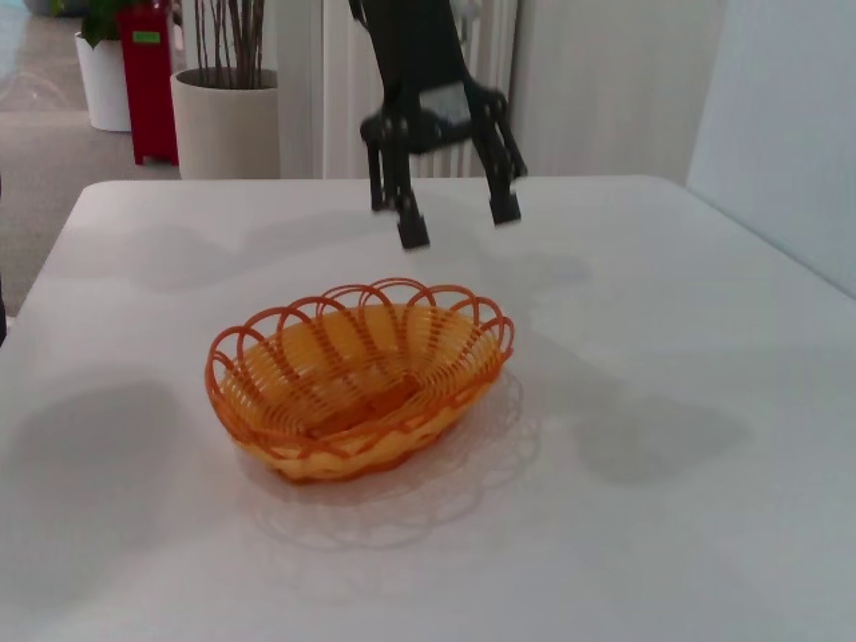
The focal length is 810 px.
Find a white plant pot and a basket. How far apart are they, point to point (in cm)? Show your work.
White plant pot: pixel (102, 63), depth ≈ 336.0 cm
Basket: pixel (328, 388), depth ≈ 43.8 cm
Offset in the image plane ≈ 171.4 cm
Depth offset = 336.0 - 43.8 = 292.2 cm
Total distance = sqrt(offset in the image plane^2 + depth offset^2) = sqrt(171.4^2 + 292.2^2) = 338.8 cm
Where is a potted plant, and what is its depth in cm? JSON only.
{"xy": [224, 99], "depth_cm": 236.1}
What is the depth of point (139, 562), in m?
0.336
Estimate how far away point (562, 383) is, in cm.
48.0
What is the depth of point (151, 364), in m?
0.477
